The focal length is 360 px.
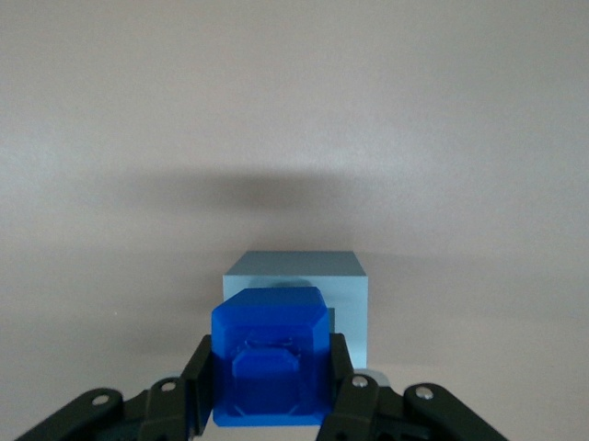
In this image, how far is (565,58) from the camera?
274 mm

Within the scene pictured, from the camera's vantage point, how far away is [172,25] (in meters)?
0.28

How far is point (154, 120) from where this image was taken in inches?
11.43

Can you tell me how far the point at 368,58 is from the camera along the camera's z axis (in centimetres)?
27.9

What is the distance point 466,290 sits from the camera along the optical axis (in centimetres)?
29.6

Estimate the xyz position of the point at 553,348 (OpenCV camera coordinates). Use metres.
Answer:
(0.217, 0.109, 0.298)

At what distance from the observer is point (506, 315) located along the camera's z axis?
0.30 meters

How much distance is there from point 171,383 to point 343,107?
238 mm

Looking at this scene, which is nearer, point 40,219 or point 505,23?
point 505,23

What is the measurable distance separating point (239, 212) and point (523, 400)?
0.29 meters

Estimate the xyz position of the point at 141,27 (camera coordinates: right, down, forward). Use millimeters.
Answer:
(-127, -157, 283)

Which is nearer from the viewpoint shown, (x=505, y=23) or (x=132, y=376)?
(x=505, y=23)

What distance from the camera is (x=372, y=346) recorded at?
0.996 ft

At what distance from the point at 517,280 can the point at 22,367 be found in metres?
0.44

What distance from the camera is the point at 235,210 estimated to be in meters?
0.30

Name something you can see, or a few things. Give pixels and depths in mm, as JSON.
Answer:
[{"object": "blue block", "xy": [271, 355], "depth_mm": 127}, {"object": "gray cube", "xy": [317, 265], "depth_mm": 237}]

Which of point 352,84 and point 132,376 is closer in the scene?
point 352,84

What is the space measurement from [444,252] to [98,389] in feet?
0.86
